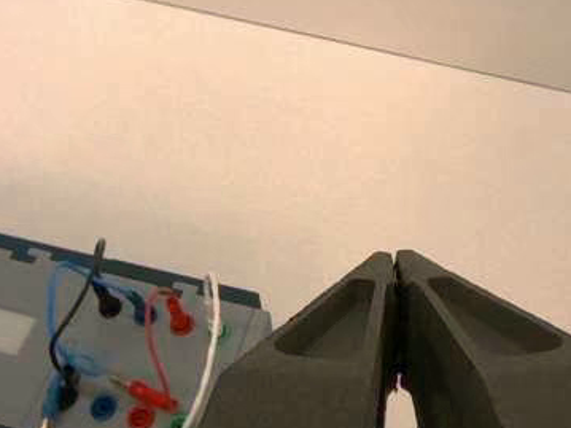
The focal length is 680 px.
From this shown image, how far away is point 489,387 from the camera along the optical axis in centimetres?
8.0

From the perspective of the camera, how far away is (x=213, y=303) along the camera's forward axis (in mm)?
418

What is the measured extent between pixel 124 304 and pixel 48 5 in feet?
1.46

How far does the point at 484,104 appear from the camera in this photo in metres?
0.62

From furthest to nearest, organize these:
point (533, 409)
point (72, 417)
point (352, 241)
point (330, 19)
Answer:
point (330, 19), point (352, 241), point (72, 417), point (533, 409)

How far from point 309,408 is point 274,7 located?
0.65 meters

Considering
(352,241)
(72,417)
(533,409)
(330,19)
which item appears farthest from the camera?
(330,19)

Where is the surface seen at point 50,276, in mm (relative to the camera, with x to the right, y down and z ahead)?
(-144, 37, 441)

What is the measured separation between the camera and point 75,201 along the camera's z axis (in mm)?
583

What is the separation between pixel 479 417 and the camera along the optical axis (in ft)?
0.27

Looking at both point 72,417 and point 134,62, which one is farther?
point 134,62

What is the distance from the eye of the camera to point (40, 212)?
580 millimetres

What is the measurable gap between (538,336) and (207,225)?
477mm

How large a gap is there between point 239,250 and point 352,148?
0.14 meters

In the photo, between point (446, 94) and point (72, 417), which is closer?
point (72, 417)

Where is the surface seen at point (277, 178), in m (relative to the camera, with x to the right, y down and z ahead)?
(-0.005, -0.031, 0.583)

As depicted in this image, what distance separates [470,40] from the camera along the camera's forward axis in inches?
24.64

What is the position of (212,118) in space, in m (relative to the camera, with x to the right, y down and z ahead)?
(-0.065, -0.089, 0.627)

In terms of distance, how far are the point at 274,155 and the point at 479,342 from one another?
1.677 ft

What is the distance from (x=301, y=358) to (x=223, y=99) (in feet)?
1.87

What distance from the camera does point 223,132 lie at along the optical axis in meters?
0.62

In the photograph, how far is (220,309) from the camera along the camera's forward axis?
0.42 metres

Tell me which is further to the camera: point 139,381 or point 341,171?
point 341,171
